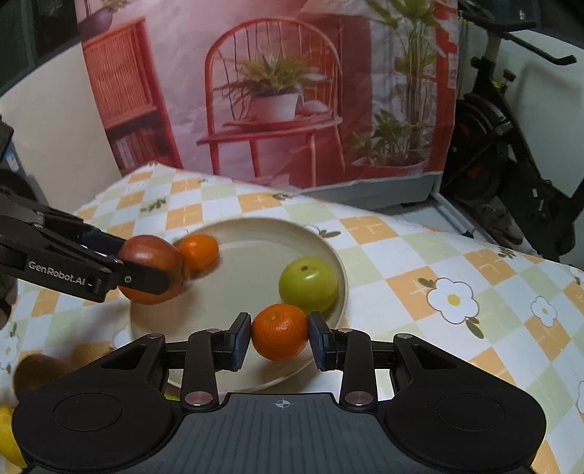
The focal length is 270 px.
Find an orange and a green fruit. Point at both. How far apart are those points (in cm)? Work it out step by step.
Orange: pixel (278, 328), depth ~ 13.4 cm
Green fruit: pixel (309, 282), depth ~ 20.5 cm
Offset across the image ~ 2.8 cm
Depth offset = 20.5 - 13.4 = 7.1 cm
Straight-line distance = sqrt(offset across the image**2 + depth offset**2) = sqrt(2.8**2 + 7.1**2) = 7.6 cm
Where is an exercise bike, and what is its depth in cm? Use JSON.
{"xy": [489, 160], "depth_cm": 79.1}
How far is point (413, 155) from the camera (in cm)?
92.4
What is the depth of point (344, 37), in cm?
60.9
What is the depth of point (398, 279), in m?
0.25
